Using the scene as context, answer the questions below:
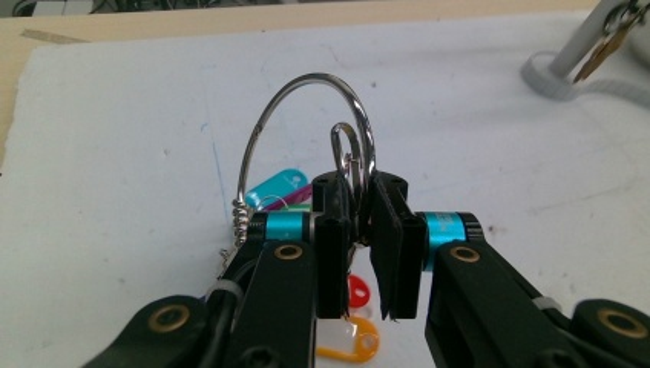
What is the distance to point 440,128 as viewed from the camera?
0.917 ft

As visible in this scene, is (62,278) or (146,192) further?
(146,192)

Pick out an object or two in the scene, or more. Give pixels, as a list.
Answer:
- key ring (307, 129)

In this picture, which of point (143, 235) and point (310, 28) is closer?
point (143, 235)

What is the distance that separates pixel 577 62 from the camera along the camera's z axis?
12.15 inches

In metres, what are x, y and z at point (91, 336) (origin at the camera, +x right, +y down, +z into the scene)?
(-0.119, 0.078, 0.168)

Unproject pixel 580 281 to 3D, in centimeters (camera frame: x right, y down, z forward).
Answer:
(16.7, 6.4, 21.5)

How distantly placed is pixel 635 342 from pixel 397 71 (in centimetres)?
29.7

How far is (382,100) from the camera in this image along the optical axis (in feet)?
0.950

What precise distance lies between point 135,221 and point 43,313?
0.062 meters

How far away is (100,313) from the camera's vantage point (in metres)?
0.174

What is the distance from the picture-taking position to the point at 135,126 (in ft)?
0.797

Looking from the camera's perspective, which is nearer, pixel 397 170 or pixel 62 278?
pixel 62 278

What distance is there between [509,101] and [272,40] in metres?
0.232

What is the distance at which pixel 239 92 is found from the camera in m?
0.275

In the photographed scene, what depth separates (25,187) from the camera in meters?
0.208

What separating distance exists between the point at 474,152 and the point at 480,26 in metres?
0.198

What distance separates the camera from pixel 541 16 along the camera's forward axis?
409 mm
